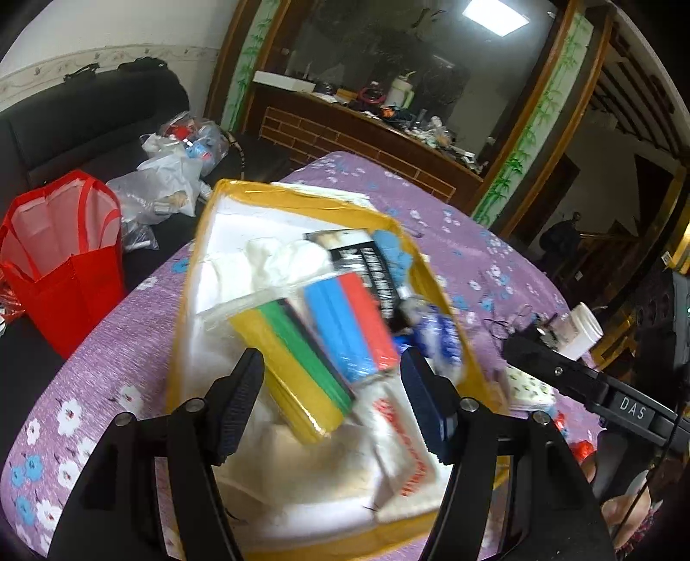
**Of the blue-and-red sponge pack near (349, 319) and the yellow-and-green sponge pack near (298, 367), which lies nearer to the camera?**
Looking at the blue-and-red sponge pack near (349, 319) and the yellow-and-green sponge pack near (298, 367), the camera sits closer to the yellow-and-green sponge pack.

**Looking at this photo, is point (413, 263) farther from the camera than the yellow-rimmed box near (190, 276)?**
yes

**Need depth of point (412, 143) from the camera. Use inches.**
The z-distance from the camera to point (412, 143) is 39.7 inches.

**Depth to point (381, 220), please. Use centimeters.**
The camera is separated from point (381, 220) by 32.8 centimeters.

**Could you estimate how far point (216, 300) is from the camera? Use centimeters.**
The camera is separated from point (216, 300) by 19.2 centimeters.

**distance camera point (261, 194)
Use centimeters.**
The distance between the lens and point (261, 194) is 27.1 centimeters.

